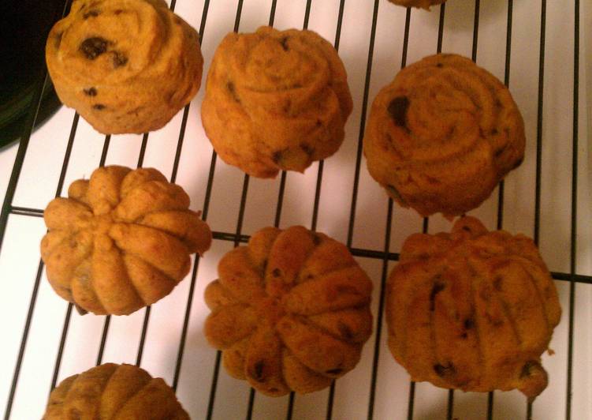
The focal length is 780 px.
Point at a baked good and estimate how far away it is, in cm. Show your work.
Position in the image: (472, 310)
Endpoints: (401, 253), (546, 373)
Span in the image = √((546 - 401)² + (373 - 253)²) = 188 px
True span ≈ 7.2 cm
Distance = focal length · true span / span in the image = 780 · 7.2 / 188 = 29.9 cm
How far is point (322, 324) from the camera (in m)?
0.307
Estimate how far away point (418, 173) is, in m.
0.309
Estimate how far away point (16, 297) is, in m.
0.391
